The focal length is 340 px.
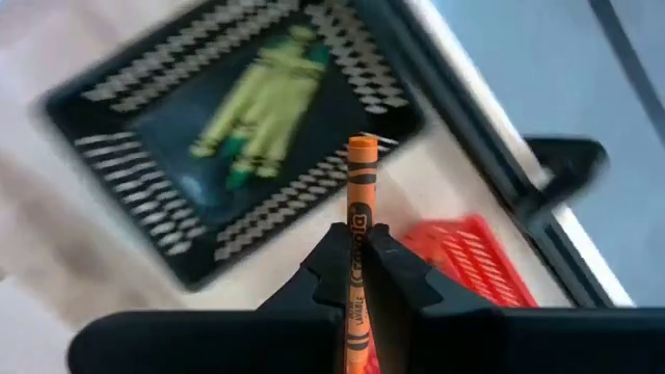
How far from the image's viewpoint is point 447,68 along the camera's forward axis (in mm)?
216

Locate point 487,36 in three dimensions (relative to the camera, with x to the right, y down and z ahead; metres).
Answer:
(0.453, -0.423, 0.954)

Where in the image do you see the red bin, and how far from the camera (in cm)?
[473, 260], 22.6 cm

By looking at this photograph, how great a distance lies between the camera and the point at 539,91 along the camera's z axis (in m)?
1.023

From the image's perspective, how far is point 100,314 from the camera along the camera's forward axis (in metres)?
0.212

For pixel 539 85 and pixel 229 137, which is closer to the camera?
pixel 229 137

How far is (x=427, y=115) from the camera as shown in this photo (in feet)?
0.588

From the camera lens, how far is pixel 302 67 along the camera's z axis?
0.208 meters

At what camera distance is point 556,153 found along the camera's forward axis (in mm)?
250

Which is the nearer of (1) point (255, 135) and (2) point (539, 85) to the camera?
(1) point (255, 135)

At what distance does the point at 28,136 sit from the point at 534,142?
0.347 metres

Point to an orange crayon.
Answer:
(360,171)

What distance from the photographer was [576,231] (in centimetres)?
27.2

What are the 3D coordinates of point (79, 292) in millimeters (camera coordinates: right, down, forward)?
(-156, 67, 209)

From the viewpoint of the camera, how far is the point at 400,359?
70mm

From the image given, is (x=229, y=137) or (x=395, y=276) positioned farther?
(x=229, y=137)

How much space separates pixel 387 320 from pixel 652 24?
1.581 m

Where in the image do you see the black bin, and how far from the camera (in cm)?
(175,130), 20.2 cm

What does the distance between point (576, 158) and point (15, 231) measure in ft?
1.206

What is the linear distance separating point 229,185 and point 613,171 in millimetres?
1379
